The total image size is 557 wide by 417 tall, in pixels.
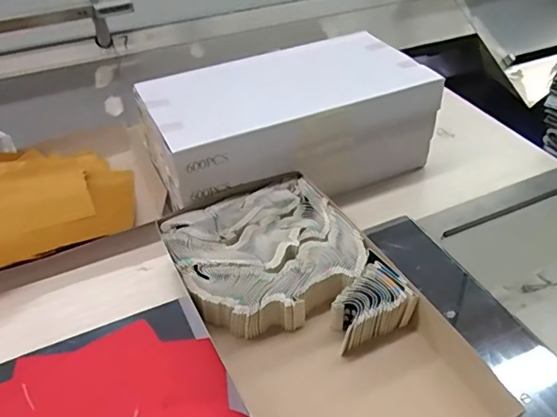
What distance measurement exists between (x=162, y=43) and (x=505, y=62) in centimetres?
77.8

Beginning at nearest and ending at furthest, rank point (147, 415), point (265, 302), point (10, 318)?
point (147, 415) < point (265, 302) < point (10, 318)

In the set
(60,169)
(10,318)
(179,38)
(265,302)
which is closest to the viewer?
(265,302)

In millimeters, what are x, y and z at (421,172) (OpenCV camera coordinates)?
(177, -45, 640)

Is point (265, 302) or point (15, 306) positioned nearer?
point (265, 302)

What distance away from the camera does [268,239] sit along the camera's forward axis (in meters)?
0.475

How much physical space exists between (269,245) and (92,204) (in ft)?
0.797

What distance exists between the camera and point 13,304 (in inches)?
19.49

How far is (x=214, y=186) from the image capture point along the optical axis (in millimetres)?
514

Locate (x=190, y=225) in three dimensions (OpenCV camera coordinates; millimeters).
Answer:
(-85, 17, 496)

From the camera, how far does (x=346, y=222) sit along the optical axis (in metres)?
0.491

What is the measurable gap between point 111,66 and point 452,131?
0.683 metres

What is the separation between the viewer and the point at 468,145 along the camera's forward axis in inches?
26.78

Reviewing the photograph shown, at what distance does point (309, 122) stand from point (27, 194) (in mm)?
330

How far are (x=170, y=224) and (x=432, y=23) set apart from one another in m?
0.961

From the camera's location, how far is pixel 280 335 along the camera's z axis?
1.423 feet

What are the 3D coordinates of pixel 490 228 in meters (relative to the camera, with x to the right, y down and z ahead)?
(0.224, 0.022, 0.544)

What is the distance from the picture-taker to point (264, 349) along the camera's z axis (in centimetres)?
42.2

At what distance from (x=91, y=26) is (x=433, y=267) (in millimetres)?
871

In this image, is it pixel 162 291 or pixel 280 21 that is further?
pixel 280 21

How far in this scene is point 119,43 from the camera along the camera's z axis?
1057mm

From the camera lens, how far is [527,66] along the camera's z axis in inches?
46.51

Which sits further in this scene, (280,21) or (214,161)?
(280,21)
